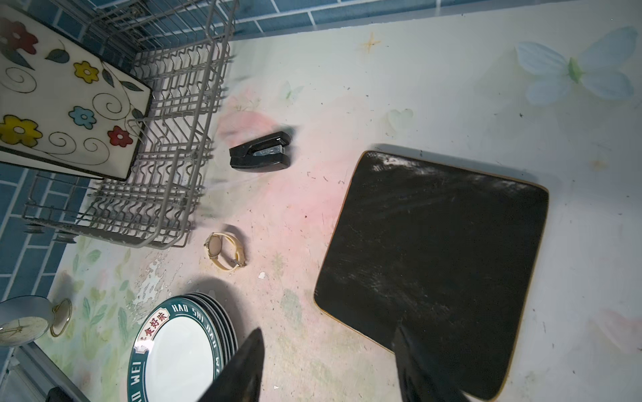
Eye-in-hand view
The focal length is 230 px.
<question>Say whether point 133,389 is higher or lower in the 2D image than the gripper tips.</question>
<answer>lower</answer>
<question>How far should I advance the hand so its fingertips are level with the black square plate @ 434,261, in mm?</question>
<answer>137 millimetres</answer>
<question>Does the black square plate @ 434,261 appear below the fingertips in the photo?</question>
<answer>no</answer>
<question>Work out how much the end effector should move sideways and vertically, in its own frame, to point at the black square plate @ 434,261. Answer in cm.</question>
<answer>right by 12.1 centimetres, down by 7.2 centimetres</answer>
